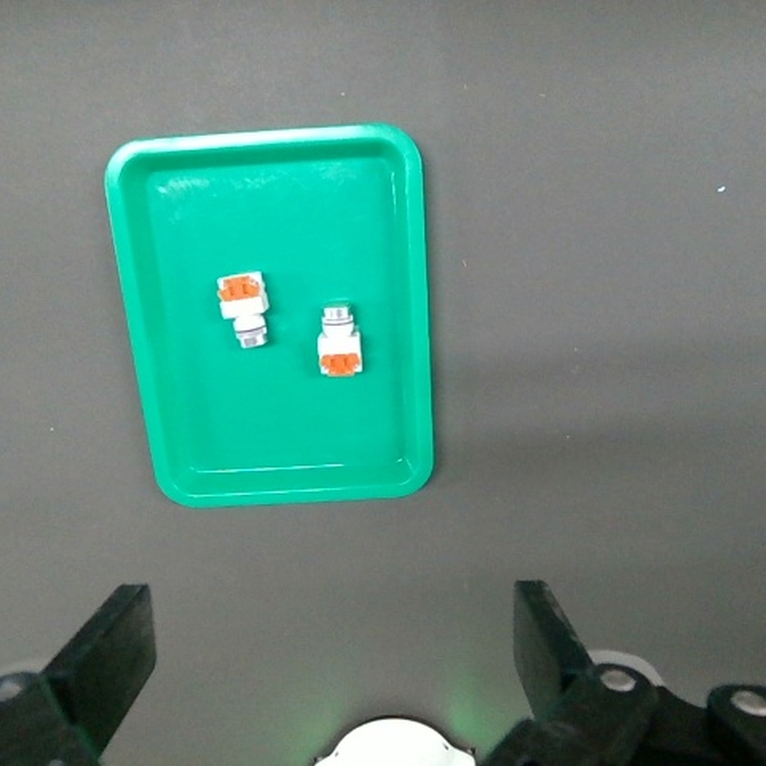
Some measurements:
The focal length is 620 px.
Report the green tray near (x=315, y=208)'s offset above or below the gripper's aim line in the gripper's frame. Answer in inches. Count down as positive.
=> -7.4
Along the direction of approach, how far does the green tray lie ahead of the tips, in inches?
=> 15.6
Give the horizontal offset in the image from the fingertips to the green tray. Answer in inches. Use signs: + is right.
=> -1.7
